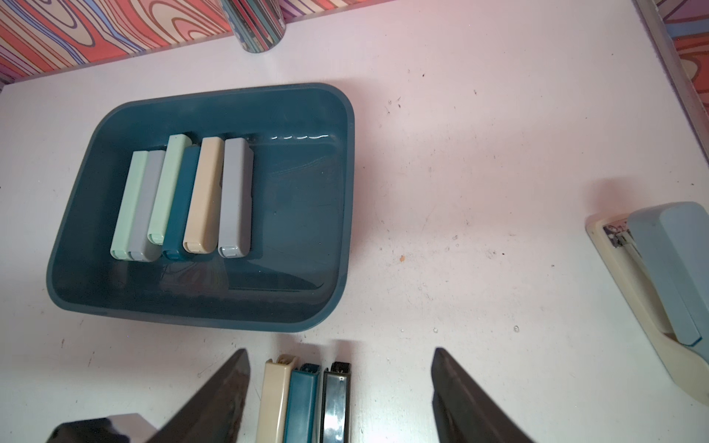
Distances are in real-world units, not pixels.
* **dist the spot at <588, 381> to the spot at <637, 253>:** 119 millimeters
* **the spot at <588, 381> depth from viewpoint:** 229 millimeters
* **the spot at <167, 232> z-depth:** 309 millimeters
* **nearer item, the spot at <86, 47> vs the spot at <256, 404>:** the spot at <256, 404>
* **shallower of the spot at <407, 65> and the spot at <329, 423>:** the spot at <329, 423>
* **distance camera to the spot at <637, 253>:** 229 millimeters
